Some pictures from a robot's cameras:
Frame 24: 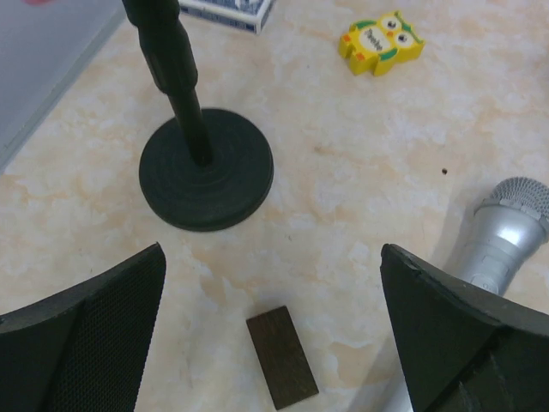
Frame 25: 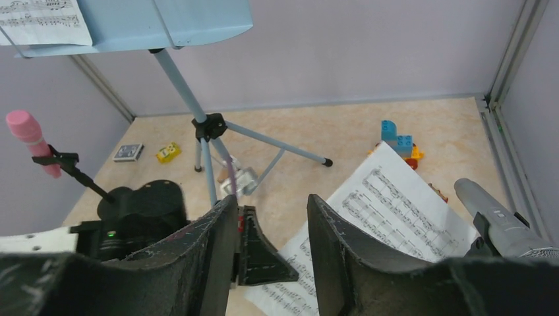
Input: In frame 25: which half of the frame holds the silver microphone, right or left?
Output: right
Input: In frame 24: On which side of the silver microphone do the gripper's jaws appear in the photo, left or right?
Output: left
